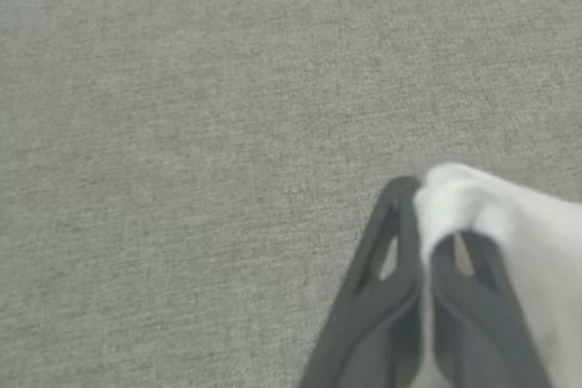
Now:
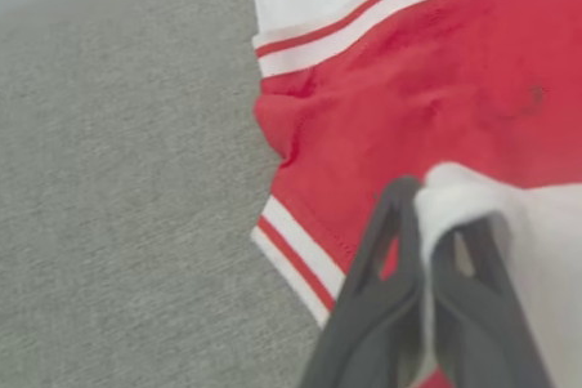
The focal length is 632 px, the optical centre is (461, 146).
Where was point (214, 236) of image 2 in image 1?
[187, 48]
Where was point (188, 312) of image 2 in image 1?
[147, 95]
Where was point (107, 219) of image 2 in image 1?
[103, 21]
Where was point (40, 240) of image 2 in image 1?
[42, 26]
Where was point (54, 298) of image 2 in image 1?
[40, 66]
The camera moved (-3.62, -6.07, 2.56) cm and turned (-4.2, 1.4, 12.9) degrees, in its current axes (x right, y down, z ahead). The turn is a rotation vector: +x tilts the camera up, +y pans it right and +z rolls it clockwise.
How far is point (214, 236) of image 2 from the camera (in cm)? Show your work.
In image 1: (187, 48)
Lens distortion: small
With the camera's turn undone = (187, 48) rotated by (4.2, -1.4, -12.9) degrees = (145, 66)
Shift in y = 66 - 236 = -170 px
Pixels from centre = 66 - 146 = -80 px
Depth = (focal length * move down - pixels from centre * move ahead) / shift = (632 * (-6.07) - (-80) * 2.56) / (-170) = (-3836.24 - (-204.8)) / (-170) = -3631.44 / (-170) = 21.4 cm
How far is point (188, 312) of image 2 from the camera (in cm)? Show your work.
In image 1: (147, 95)
Lens distortion: small
With the camera's turn undone = (147, 95) rotated by (4.2, -1.4, -12.9) degrees = (117, 122)
Shift in y = 122 - 312 = -190 px
Pixels from centre = 122 - 146 = -24 px
Depth = (focal length * move down - pixels from centre * move ahead) / shift = (632 * (-6.07) - (-24) * 2.56) / (-190) = (-3836.24 - (-61.44)) / (-190) = -3774.8 / (-190) = 19.9 cm
